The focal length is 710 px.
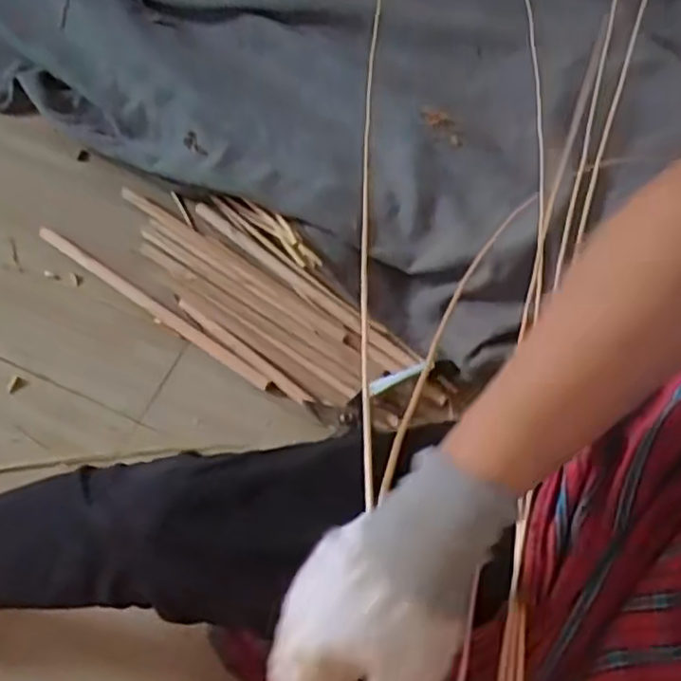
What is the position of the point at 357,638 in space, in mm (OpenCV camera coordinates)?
(7, 128, 304)

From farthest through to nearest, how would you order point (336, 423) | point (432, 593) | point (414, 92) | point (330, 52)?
point (330, 52)
point (414, 92)
point (336, 423)
point (432, 593)

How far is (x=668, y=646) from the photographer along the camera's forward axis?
0.34m

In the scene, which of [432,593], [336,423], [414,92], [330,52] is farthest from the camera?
[330,52]

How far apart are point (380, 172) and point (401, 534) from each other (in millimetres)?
641

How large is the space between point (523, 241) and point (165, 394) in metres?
0.44

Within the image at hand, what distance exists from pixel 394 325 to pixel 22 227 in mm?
489

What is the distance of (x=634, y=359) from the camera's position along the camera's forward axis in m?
0.33

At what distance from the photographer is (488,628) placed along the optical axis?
388mm

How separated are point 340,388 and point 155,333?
237 millimetres

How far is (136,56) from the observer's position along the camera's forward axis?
98.1 cm

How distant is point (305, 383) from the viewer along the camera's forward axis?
827 mm

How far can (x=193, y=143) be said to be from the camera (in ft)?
2.99

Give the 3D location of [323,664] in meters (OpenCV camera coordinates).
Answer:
(-0.007, 0.143, 0.313)

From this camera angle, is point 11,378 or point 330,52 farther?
point 330,52

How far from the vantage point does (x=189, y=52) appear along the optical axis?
0.99 meters

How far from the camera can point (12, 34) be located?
3.292 ft

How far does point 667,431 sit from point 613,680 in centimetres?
13.7

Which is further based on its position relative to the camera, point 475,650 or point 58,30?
point 58,30

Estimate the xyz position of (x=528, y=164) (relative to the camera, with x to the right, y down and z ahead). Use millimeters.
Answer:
(224, -209, 843)

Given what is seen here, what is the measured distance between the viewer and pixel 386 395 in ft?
2.68

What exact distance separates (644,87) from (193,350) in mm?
615
